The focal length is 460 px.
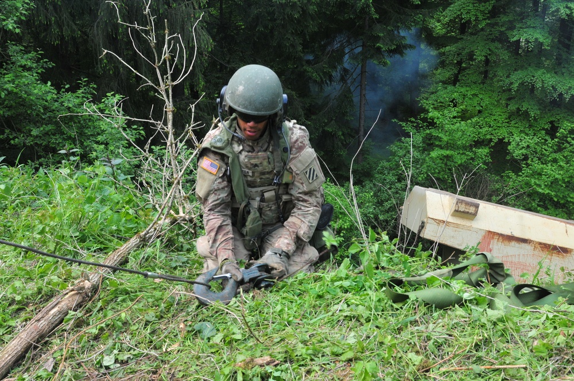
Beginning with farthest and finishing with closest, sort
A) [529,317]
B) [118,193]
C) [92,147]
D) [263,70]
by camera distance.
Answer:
[92,147] > [118,193] > [263,70] > [529,317]

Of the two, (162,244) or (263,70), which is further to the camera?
(162,244)

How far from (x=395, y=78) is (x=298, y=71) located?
252 inches

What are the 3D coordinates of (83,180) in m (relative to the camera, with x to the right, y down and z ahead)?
(-2.10, -0.10, 4.79)

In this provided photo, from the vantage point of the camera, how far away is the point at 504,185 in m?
11.3

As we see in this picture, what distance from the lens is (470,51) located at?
43.7 ft

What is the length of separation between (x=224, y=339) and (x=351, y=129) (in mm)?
12240

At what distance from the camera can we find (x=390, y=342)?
7.40ft

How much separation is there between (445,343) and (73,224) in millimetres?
3202

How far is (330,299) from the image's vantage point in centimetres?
284

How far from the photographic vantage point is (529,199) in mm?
10641

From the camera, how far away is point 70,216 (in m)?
4.04

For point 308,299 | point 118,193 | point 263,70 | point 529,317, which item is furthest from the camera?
point 118,193

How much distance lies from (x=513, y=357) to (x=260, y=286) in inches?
64.3

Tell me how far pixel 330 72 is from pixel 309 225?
10.5 metres

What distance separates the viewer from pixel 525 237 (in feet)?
17.5

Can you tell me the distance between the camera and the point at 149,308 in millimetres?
3047

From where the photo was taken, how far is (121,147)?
6414 millimetres

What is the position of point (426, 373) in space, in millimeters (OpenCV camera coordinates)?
(638, 838, 2119)

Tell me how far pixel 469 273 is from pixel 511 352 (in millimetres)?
735

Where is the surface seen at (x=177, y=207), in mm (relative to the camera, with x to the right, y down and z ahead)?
(-1122, 174, 4762)

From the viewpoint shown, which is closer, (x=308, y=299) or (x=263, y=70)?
(x=308, y=299)

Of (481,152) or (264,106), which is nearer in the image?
(264,106)
